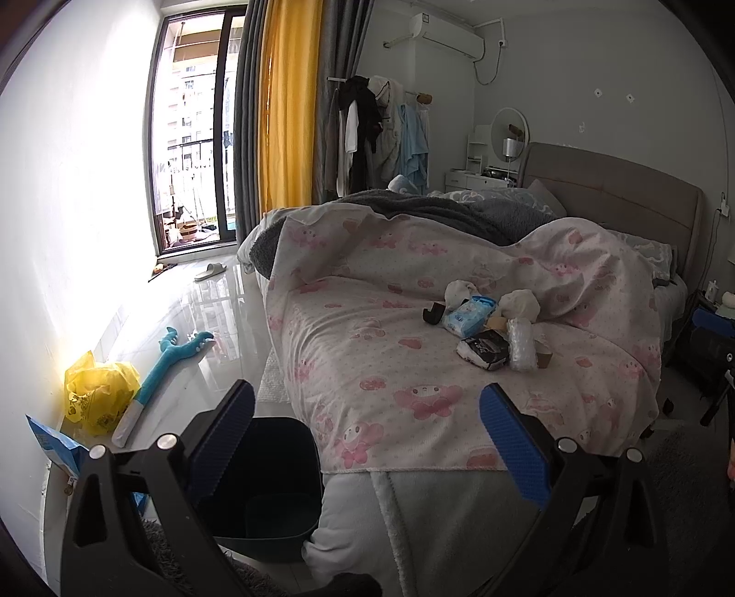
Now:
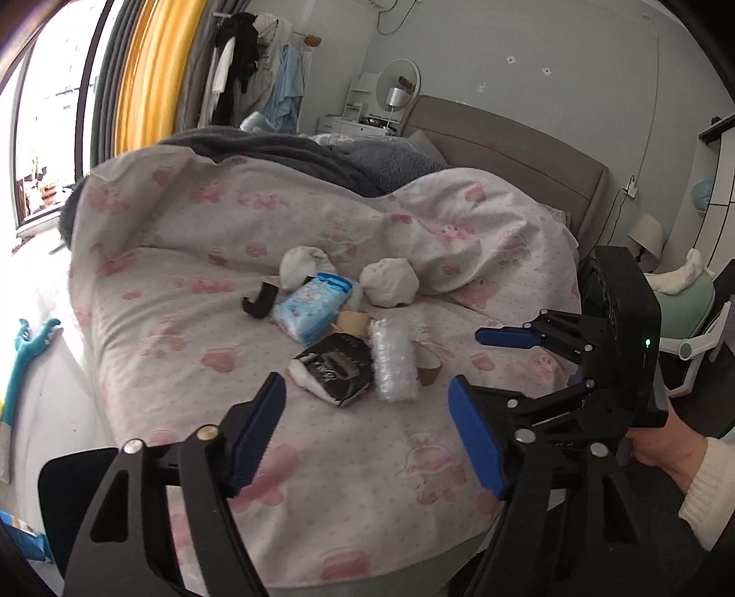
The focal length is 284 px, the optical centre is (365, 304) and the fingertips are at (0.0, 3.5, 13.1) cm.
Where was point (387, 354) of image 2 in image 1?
[517, 338]
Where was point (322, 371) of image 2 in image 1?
[478, 347]
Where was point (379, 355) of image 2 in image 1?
[513, 339]
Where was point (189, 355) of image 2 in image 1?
[389, 339]
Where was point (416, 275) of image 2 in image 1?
[538, 302]
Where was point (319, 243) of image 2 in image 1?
[470, 279]
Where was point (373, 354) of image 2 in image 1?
[509, 339]
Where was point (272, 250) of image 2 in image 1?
[437, 283]
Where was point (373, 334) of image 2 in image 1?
[509, 327]
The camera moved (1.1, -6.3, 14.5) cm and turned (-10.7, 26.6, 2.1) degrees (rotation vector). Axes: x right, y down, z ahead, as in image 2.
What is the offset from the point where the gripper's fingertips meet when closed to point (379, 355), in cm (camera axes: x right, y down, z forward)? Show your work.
Same point in image 1: (513, 339)
Lens distortion: too large to triangulate
Depth by eye ~ 21.5 cm
Right of the camera = (x - centre x) * depth / focal length = (379 - 365) * 21.5 / 284 = 1.1 cm
Down from the camera = (y - centre y) * depth / focal length = (355 - 304) * 21.5 / 284 = 3.9 cm
From the fingertips = (right, down, depth) - fingertips = (1.1, 3.9, 21.5) - (0.0, 3.5, 13.1) = (1.1, 0.4, 8.4) cm
Between the fingers? no
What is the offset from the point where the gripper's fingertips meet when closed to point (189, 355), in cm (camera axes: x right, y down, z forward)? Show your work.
Same point in image 1: (389, 339)
Lens distortion: too large to triangulate
Depth by eye ~ 20.3 cm
Right of the camera ~ -14.9 cm
Down from the camera ~ 4.3 cm
From the fingertips = (right, down, depth) - fingertips = (-14.9, 4.3, 20.3) - (0.0, 3.5, 13.1) = (-14.9, 0.8, 7.2) cm
Between the fingers? no
